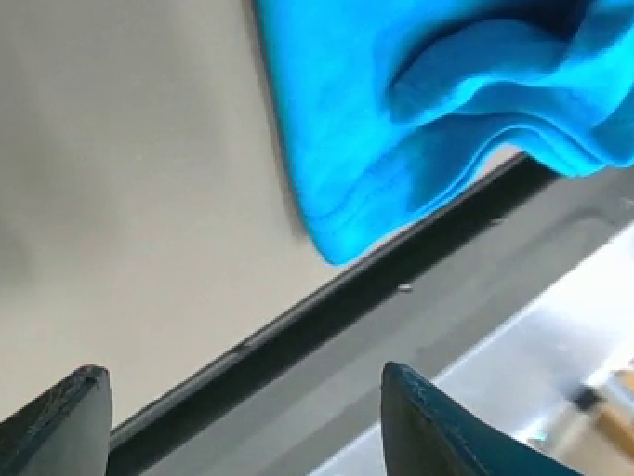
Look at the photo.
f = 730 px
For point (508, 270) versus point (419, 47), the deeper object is point (508, 270).
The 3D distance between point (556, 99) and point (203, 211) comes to 0.096 metres.
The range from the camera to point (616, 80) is 0.190 metres.
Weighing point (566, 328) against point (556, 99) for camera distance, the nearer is point (556, 99).
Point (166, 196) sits 0.170 metres from the camera.
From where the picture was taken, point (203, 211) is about 0.183 metres away.
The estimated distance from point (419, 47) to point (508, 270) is 0.209 metres.
